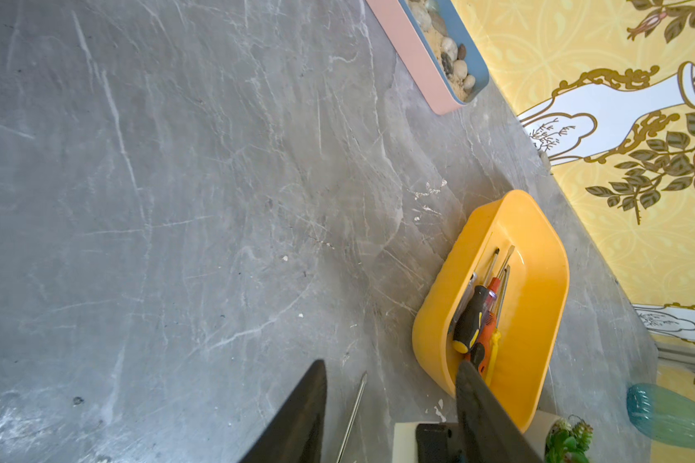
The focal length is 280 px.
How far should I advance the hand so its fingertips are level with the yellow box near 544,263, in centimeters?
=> about 27.3 cm
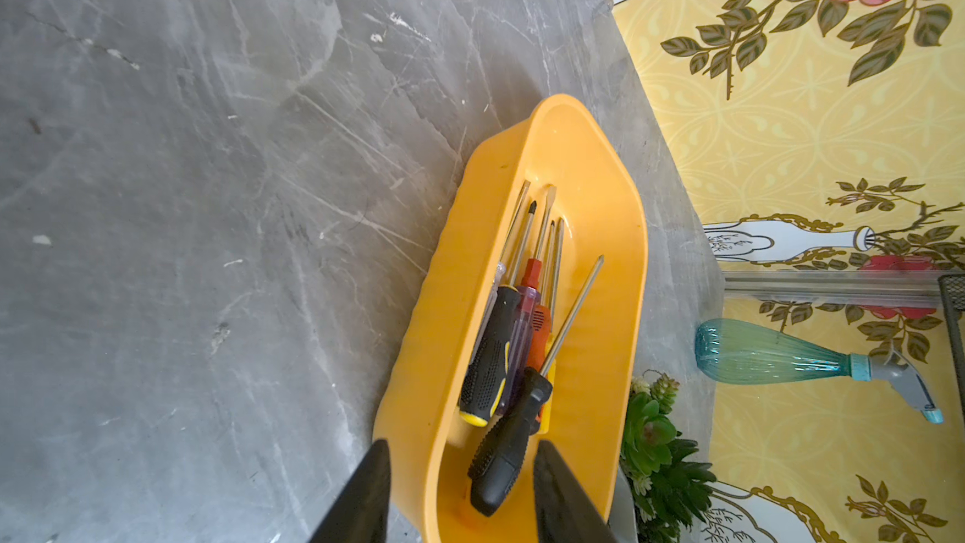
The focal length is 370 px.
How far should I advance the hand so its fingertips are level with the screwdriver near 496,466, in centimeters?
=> about 8.2 cm
